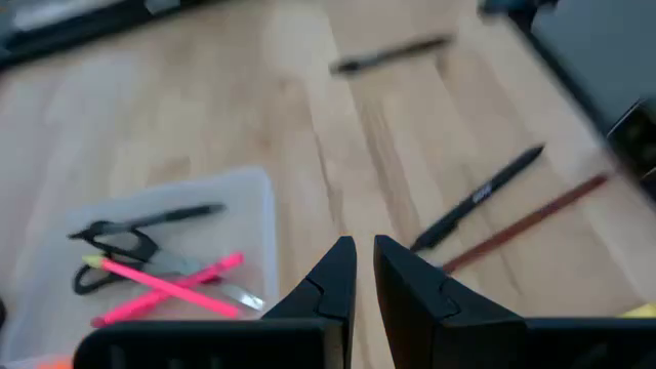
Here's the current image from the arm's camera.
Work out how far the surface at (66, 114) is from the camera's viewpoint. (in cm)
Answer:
45.8 centimetres, roughly.
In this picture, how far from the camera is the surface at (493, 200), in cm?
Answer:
About 27.1 centimetres.
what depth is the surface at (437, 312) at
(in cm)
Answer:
About 6.0 centimetres.
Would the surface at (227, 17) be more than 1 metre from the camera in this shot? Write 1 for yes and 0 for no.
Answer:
0
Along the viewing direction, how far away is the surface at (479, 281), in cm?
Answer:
Maybe 24.3 centimetres.
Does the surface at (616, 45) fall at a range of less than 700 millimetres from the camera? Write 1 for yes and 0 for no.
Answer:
1
